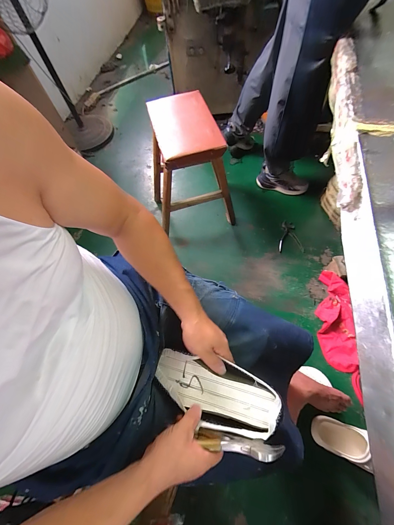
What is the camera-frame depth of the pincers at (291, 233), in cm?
116.5
